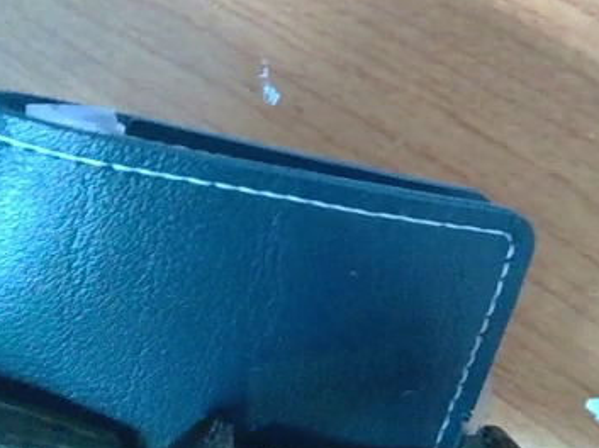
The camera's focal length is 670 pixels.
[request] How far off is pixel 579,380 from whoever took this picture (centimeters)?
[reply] roughly 12.2 centimeters
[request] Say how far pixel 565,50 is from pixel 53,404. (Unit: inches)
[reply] roughly 4.2 inches
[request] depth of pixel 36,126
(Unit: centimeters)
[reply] roughly 7.8 centimeters
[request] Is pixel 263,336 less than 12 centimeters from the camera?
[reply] yes
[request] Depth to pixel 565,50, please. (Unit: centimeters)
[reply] roughly 12.4 centimeters
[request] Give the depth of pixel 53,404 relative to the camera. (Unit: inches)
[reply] roughly 3.6 inches
